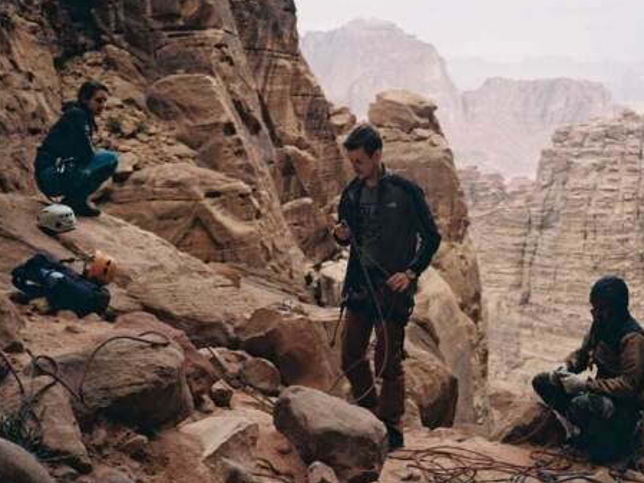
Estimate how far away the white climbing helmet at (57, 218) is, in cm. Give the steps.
Endpoints: (37, 218), (77, 218)
Real span: about 39.7 cm
Span in pixels = 77 - 37 = 40 px
Focal length: about 790 px
Distance from the camera = focal length * real span / span in pixels = 790 * 39.7 / 40 = 784.1 cm
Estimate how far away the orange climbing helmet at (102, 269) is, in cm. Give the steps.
Endpoints: (86, 260), (115, 275)
Real span: about 28.5 cm
Span in pixels = sqrt((115 - 86)^2 + (275 - 260)^2) = 33 px
Distance from the camera = focal length * real span / span in pixels = 790 * 28.5 / 33 = 682.3 cm
